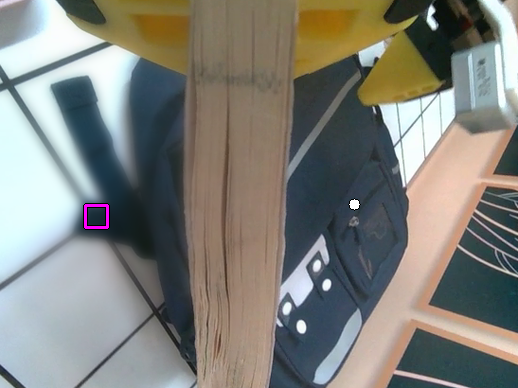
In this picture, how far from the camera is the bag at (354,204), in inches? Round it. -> about 17 inches
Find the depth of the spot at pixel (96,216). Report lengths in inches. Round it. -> about 10 inches
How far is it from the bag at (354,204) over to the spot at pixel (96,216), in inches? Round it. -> about 11 inches
